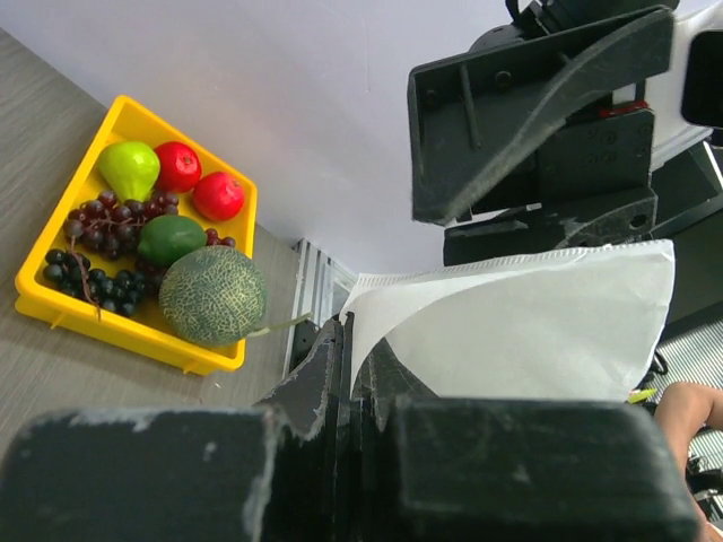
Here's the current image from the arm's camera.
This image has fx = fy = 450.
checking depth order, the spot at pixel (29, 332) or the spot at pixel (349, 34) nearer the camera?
the spot at pixel (29, 332)

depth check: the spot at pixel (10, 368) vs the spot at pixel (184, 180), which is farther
the spot at pixel (184, 180)

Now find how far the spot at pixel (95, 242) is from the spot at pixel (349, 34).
roughly 46.6 cm

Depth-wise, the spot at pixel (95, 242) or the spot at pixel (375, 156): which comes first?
the spot at pixel (95, 242)

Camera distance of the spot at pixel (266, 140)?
roughly 78.0 cm

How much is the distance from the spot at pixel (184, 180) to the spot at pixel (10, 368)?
roughly 34.5 cm

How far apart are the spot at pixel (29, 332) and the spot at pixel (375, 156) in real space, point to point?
roughly 58.2 cm

